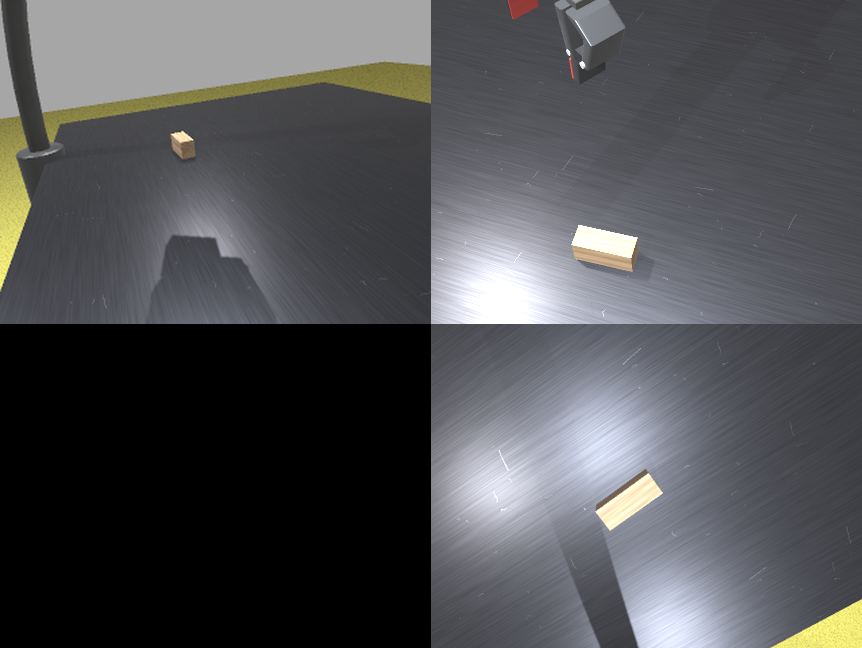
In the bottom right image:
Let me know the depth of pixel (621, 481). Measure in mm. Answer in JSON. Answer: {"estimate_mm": 431}
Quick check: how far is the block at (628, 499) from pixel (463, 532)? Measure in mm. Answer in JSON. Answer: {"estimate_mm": 191}
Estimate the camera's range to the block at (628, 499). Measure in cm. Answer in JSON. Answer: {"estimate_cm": 40}
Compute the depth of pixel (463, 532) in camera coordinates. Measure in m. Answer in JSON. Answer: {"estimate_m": 0.42}
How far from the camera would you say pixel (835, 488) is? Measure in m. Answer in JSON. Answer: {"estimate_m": 0.45}
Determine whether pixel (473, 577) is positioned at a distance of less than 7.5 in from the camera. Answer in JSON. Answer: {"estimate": false}
